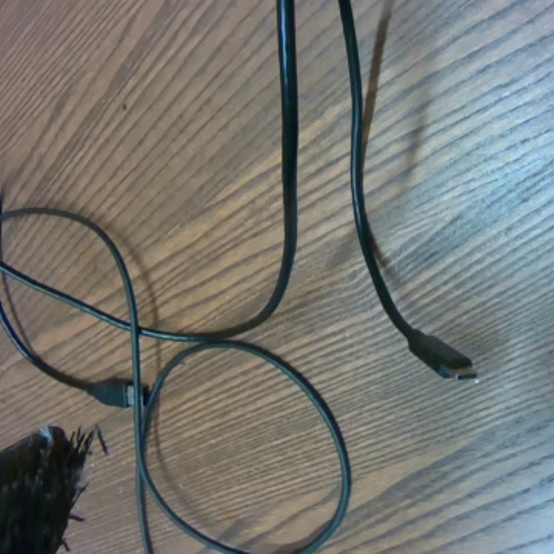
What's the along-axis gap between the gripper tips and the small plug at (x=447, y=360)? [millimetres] About 115 millimetres along the axis.
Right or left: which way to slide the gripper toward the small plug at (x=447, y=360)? Going by the photo, right.
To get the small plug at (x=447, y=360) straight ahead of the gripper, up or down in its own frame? It's down in the gripper's frame.
